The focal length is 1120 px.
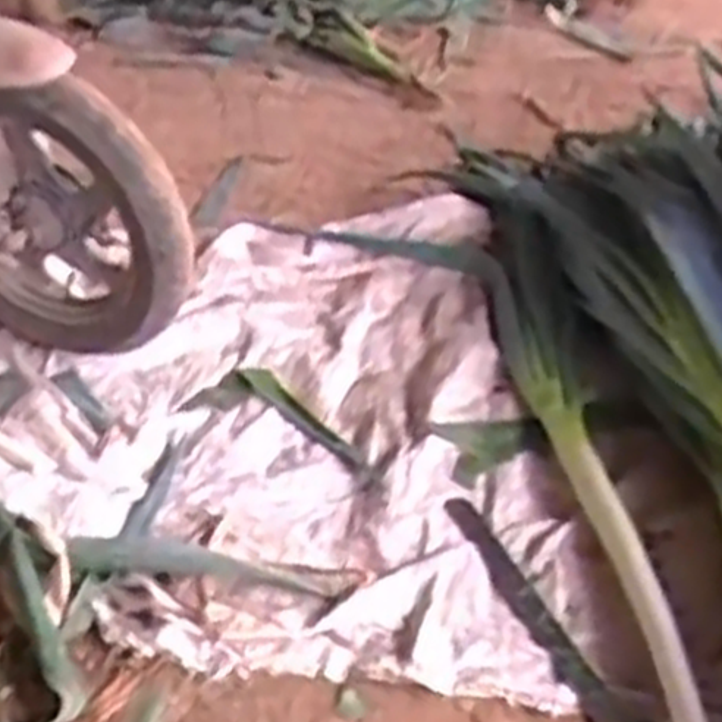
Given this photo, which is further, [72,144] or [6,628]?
[72,144]

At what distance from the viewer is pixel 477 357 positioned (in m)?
1.26

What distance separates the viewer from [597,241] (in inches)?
51.22

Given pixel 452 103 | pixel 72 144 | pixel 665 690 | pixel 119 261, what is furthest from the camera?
pixel 452 103

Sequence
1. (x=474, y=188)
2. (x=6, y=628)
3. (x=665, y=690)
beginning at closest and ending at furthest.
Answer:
(x=665, y=690) < (x=6, y=628) < (x=474, y=188)

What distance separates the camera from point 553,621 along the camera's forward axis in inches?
38.51

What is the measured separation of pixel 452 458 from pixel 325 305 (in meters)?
0.33

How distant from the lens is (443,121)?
173.7 cm

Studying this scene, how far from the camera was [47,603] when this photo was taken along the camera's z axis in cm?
101.5

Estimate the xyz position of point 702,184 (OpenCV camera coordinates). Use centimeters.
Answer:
(36.8, -19.1, 123.1)

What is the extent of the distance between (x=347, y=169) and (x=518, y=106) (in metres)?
0.32

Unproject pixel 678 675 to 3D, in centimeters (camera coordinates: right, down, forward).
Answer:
(25.3, 25.1, 89.9)

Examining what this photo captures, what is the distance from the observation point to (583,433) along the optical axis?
44.26 inches

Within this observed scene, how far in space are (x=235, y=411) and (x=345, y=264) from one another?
0.28 metres

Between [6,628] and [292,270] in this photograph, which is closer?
[6,628]

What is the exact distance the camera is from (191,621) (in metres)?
0.98

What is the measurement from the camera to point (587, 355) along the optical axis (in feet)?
4.18

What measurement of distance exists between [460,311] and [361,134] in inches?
20.36

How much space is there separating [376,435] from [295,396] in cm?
13.0

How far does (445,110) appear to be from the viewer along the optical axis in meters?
1.76

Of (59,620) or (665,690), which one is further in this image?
(59,620)

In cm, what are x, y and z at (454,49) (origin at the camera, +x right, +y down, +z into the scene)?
(16.2, -54.3, 197.6)

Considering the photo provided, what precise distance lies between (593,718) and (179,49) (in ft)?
4.92
